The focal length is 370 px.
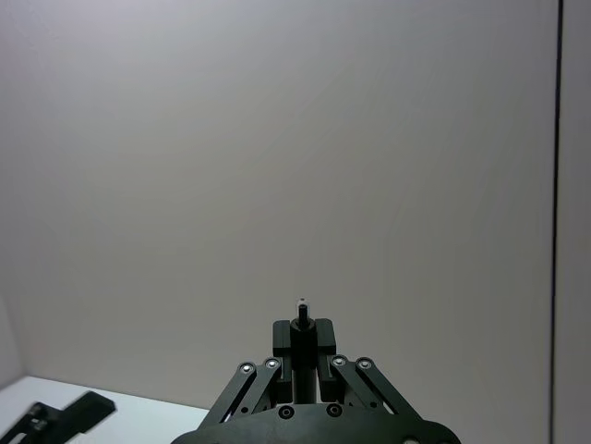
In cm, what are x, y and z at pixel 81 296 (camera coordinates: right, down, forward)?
(-41.0, 14.4, 70.0)

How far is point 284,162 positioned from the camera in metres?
0.479

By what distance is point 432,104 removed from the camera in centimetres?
39.8

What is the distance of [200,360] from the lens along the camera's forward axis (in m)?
0.609

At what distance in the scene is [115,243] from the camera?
63.0cm

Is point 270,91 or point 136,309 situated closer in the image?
point 270,91

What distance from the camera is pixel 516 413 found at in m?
0.429

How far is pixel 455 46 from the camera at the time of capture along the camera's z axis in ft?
1.238

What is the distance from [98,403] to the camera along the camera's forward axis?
238mm

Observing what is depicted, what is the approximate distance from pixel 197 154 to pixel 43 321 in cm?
55.6

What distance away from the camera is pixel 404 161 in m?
0.421

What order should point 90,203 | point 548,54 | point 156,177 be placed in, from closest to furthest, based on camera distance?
1. point 548,54
2. point 156,177
3. point 90,203

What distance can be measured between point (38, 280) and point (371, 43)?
773mm

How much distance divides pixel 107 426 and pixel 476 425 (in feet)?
1.898

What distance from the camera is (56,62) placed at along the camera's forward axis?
59.8 cm

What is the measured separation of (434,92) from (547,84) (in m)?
0.104

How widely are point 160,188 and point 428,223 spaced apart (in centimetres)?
39.7

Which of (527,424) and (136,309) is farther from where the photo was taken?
(136,309)

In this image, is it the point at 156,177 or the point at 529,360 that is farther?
the point at 156,177

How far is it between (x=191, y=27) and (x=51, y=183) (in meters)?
0.403

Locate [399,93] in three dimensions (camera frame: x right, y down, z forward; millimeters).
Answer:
(119, -145, 408)

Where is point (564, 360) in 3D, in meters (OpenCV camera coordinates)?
(0.299, 0.152, 0.398)

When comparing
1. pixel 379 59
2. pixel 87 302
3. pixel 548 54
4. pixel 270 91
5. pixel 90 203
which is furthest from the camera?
pixel 87 302
